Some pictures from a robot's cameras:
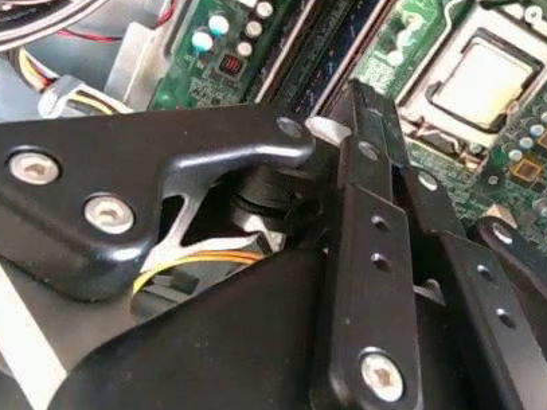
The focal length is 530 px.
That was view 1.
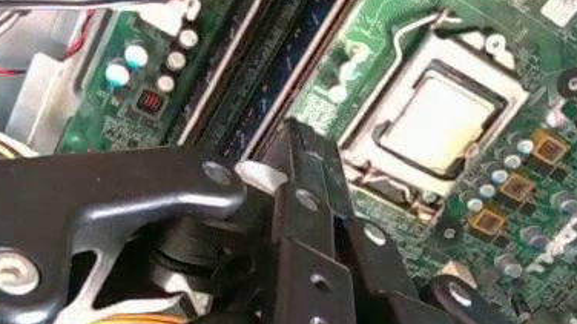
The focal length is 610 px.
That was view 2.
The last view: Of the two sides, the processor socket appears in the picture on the right.
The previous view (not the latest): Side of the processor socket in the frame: right.
